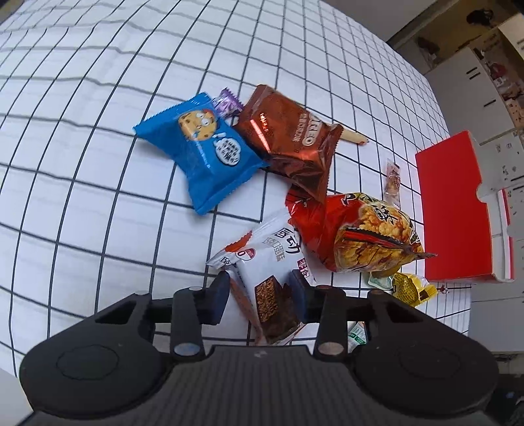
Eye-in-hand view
**in this photo, which way does the blue cookie pack near column 202, row 154 have to slide to end up at the red crisp bag near column 357, row 235: right or left?**
right

**For the red crisp bag near column 357, row 235 to end up at the white chocolate-wafer packet near column 269, row 278, does it shift right or left?**
left

**Which direction, right or left, gets the blue cookie pack near column 202, row 154 over to the red box near column 458, row 209?**
right

**On screen, relative to the red crisp bag near column 357, row 235, is the brown Oreo pack near column 291, row 141 up or down?**
up

